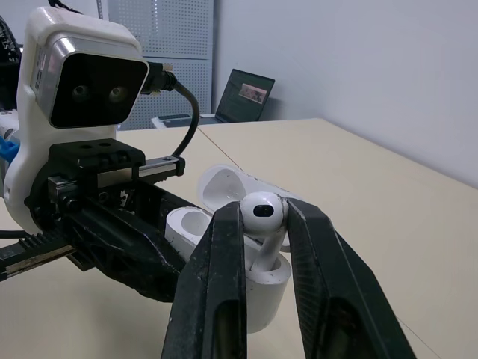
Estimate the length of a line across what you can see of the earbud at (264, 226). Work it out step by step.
Real size ≈ 2.8 cm
Edge pixels: (264, 192), (264, 271)
Size in the image = 271 − 192 = 79 px
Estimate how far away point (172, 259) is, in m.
0.095
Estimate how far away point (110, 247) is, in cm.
9.9
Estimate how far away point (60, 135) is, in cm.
13.7
